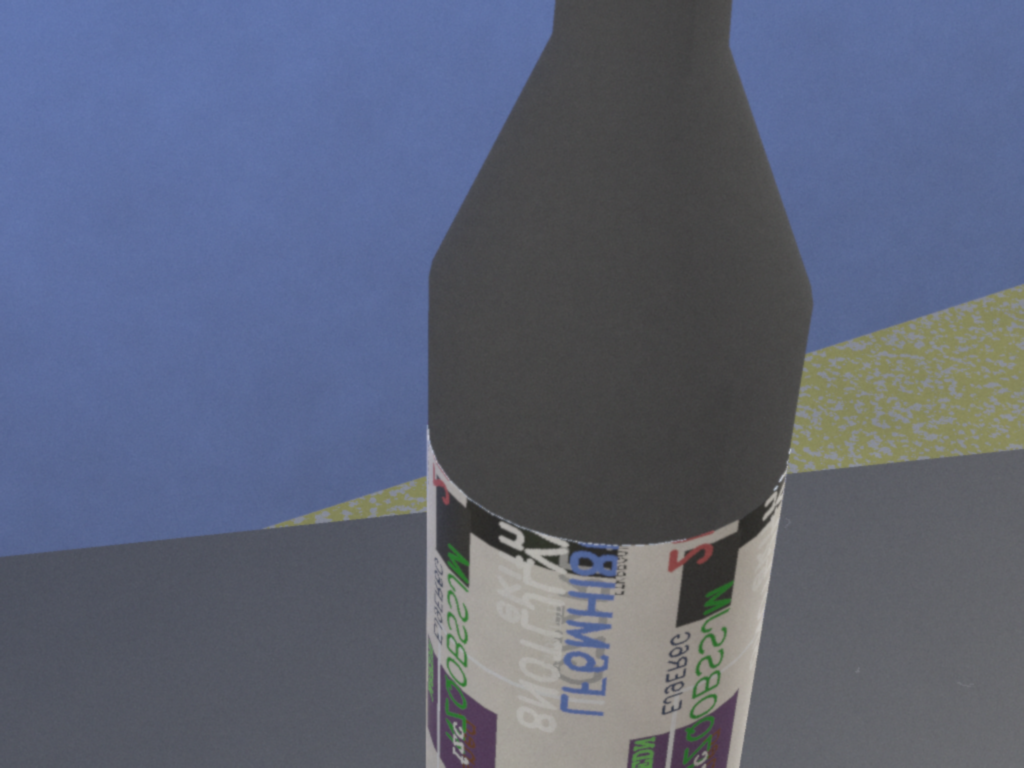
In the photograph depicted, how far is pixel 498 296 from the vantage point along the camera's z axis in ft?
1.001

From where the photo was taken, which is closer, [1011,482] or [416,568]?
[416,568]

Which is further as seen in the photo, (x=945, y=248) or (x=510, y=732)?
(x=945, y=248)

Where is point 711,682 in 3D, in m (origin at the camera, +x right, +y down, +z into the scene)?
(0.042, 0.063, 0.352)

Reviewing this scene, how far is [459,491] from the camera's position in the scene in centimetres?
33.3

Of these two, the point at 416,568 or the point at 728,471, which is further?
the point at 416,568

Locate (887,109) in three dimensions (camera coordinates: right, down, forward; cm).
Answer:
(22.8, -16.6, 101.1)

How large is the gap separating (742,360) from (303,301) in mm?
581

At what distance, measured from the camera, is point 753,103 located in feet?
3.124

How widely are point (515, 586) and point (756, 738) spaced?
17.6cm

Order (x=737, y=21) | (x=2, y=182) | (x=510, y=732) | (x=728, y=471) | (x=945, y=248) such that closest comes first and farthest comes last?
(x=728, y=471), (x=510, y=732), (x=2, y=182), (x=737, y=21), (x=945, y=248)

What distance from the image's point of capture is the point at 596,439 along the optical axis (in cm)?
30.6

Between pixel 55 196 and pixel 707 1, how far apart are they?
1.758 ft

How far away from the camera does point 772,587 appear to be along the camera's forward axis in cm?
53.6

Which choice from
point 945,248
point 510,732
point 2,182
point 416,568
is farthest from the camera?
point 945,248

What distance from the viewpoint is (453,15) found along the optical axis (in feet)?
2.687

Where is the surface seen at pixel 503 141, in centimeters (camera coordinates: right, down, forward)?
(-0.2, -4.5, 30.9)

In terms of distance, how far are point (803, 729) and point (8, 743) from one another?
228 mm

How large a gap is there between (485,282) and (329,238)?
1.818 feet

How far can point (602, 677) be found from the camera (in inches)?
13.40

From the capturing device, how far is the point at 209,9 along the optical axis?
2.467 ft

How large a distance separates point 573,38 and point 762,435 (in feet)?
0.277

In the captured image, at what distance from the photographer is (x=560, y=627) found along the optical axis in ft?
1.096
